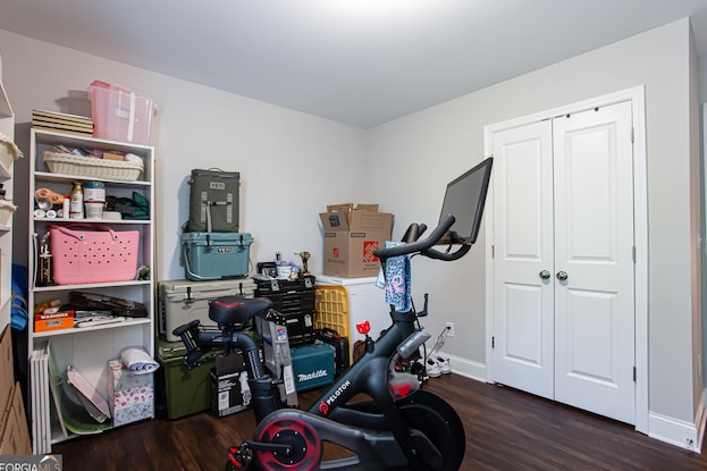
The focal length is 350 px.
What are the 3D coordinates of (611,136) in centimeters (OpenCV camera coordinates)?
(180, -69, 247)

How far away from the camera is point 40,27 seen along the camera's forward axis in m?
2.28

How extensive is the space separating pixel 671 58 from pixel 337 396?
2844mm

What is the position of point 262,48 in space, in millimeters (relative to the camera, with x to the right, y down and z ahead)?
(-650, -1340, 2523)

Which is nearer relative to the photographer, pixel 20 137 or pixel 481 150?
pixel 20 137

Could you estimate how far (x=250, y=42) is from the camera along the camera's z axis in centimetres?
244

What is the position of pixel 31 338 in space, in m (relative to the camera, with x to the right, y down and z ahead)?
(-1.91, 0.61, 2.08)

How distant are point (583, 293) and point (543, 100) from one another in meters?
1.53

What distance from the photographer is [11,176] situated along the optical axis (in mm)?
1902

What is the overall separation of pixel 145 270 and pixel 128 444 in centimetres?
110

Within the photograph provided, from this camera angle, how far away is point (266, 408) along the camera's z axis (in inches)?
68.5

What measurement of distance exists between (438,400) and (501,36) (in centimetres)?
231

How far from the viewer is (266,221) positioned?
3.55m

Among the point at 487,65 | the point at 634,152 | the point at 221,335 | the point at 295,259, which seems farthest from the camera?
the point at 295,259

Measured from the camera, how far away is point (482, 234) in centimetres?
318

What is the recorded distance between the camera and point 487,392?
2.93 m

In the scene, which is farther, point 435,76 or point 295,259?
point 295,259

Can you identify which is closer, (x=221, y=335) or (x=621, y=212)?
(x=221, y=335)

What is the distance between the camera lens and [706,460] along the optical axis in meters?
2.01

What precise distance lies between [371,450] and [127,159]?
239 centimetres

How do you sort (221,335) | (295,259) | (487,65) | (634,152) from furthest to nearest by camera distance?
(295,259), (487,65), (634,152), (221,335)

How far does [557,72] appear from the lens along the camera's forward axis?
2729 mm

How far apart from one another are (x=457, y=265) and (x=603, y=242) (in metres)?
1.19
